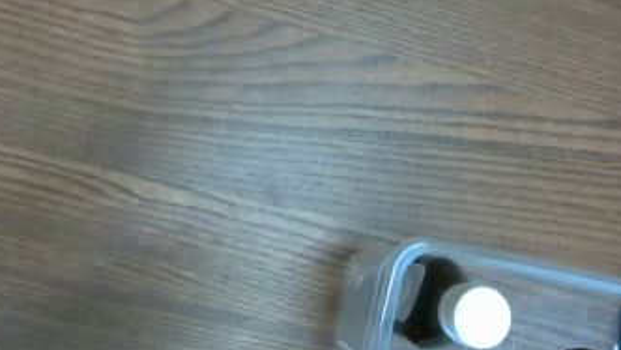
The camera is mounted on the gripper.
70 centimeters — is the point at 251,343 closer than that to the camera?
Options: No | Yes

Yes

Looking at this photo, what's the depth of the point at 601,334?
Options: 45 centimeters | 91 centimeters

45 centimeters

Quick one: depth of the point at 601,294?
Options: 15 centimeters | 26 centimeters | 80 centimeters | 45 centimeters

45 centimeters

